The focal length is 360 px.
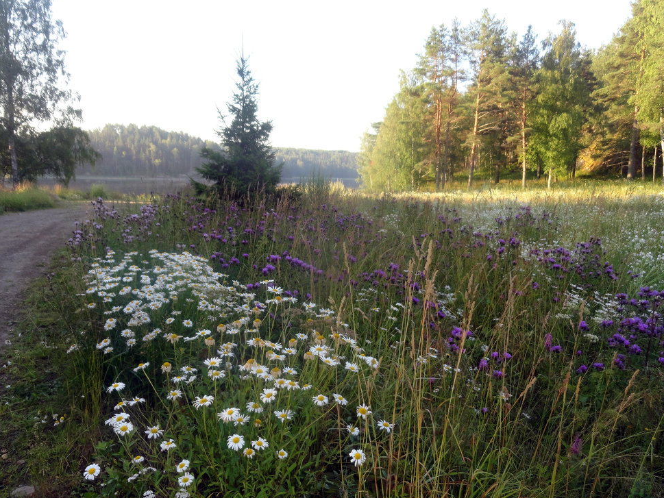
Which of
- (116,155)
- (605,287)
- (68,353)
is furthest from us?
(116,155)

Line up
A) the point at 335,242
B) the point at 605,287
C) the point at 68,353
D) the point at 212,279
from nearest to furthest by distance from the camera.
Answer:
the point at 68,353, the point at 212,279, the point at 605,287, the point at 335,242

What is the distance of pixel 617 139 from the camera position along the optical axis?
32004 millimetres

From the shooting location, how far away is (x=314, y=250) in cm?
453

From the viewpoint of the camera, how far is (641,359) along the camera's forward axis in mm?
2756

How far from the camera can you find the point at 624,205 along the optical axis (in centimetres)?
932

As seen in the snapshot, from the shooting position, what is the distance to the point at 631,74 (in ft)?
86.2

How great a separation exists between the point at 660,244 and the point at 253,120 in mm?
7940

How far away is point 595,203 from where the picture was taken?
9592mm

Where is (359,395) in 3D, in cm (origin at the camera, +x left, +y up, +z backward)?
(-15, -83, -206)

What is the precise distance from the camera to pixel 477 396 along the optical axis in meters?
2.39

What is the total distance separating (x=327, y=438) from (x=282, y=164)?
7600mm

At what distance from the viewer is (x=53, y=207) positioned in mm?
13391

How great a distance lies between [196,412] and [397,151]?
33621 millimetres

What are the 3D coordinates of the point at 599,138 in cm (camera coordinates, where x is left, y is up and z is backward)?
(-2362, 985, -3293)

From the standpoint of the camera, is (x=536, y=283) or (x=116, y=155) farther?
(x=116, y=155)

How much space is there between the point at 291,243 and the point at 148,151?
77.4m

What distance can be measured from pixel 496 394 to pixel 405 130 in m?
33.0

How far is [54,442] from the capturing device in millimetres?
2055

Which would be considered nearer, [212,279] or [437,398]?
[437,398]

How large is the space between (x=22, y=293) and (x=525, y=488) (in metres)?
5.31

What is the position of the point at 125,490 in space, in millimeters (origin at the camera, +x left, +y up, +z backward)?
(1040, -1209, -1782)

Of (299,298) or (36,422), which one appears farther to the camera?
(299,298)
